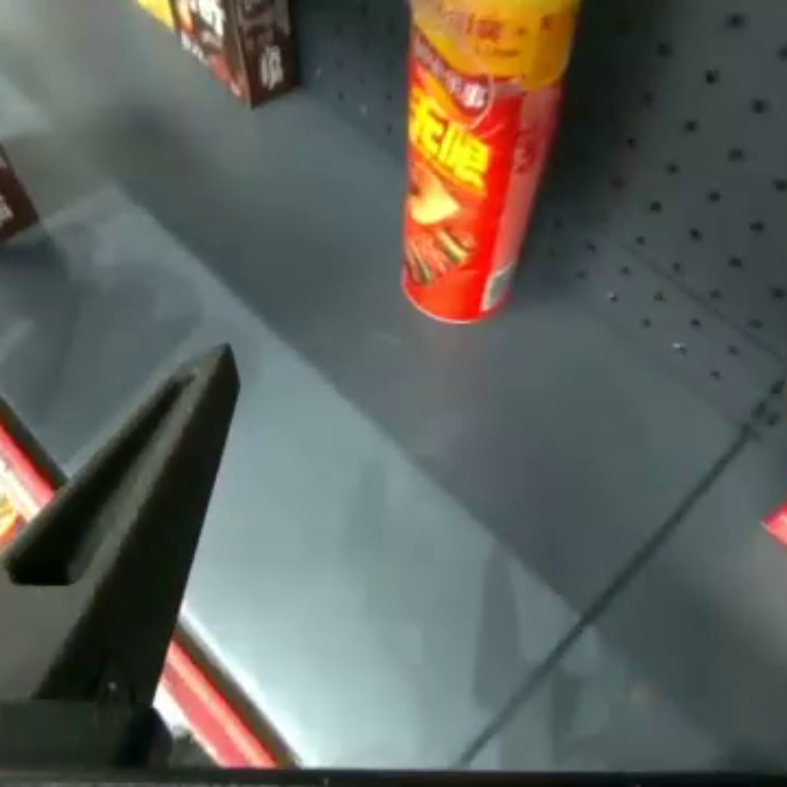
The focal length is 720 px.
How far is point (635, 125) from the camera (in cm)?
36.1
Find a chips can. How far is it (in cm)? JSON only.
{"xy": [492, 44], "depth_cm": 29.1}
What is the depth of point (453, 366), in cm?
43.3
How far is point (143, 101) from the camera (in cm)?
51.7
